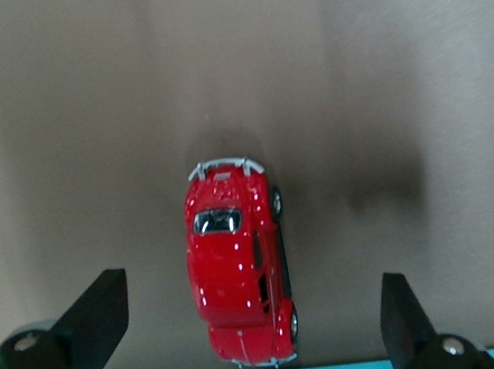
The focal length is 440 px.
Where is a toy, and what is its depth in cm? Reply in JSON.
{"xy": [238, 274], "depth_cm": 19.9}
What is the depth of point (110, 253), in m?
0.255
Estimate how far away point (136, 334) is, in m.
0.262
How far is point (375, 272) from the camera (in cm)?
22.7
